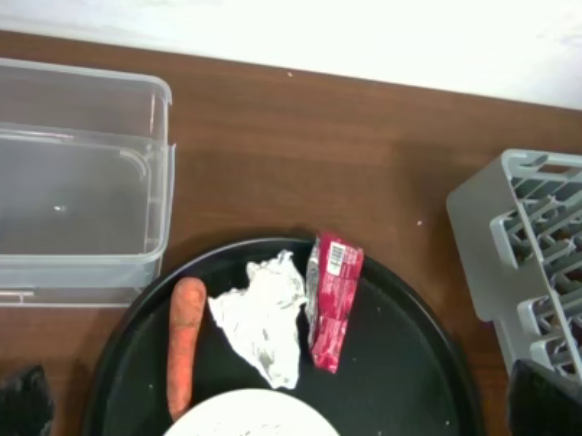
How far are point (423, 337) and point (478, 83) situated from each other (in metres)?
0.41

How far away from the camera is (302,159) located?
1.894 feet

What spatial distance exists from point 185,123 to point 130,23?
139 millimetres

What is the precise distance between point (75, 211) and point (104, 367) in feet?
0.53

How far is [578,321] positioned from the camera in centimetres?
54.6

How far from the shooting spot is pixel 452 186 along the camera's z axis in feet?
2.04

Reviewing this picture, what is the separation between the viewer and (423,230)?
1.887ft

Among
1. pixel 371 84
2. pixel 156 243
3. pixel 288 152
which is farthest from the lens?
pixel 371 84

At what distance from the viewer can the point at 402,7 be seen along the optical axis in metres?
0.58

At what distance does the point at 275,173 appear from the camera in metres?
0.56

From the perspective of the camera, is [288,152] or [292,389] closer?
[292,389]

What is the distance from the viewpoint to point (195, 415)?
0.39 meters

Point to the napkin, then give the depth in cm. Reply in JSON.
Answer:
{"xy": [269, 339], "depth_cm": 43.5}

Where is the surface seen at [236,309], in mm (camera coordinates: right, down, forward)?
(-52, 87, 443)

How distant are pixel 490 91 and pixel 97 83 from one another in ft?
1.88

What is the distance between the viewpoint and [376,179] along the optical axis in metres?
0.59

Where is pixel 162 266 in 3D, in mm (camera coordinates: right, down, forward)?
(-128, 48, 463)

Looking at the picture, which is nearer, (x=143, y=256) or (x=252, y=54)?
(x=143, y=256)
